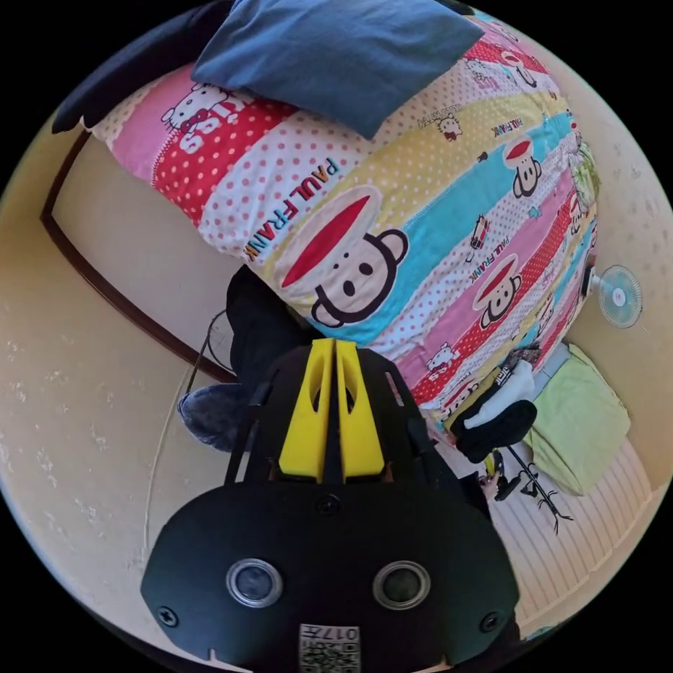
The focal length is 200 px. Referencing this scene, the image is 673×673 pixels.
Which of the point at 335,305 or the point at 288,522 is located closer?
the point at 288,522

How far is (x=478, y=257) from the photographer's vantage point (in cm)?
31.3

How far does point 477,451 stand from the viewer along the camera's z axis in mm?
491

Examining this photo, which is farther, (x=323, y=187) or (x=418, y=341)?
(x=418, y=341)

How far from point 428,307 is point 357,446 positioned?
0.310m

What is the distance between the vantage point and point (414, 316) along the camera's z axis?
319mm

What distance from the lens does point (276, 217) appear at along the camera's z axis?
0.637 ft

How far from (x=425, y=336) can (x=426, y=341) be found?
0.039 feet

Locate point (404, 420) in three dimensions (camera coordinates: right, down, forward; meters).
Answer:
(0.027, 0.033, 0.074)

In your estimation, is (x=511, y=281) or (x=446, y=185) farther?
(x=511, y=281)

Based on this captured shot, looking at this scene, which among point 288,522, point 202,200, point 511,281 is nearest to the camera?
point 288,522

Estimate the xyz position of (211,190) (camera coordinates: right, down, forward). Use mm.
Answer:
(-134, -158, 161)

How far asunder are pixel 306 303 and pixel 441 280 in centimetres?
22.5

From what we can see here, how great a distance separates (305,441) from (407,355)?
1.046 ft

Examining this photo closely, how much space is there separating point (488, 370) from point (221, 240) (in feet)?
2.371

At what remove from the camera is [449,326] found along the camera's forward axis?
36.1cm

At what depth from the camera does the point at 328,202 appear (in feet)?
0.666

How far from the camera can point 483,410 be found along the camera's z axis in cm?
49.3

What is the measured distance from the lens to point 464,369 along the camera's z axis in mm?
457

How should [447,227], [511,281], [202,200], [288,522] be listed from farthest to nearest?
[511,281], [447,227], [202,200], [288,522]

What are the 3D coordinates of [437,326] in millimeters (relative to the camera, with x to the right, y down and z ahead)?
(187, -21, 350)

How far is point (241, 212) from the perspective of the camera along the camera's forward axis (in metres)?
0.184

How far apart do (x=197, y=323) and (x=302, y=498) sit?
38.49 inches
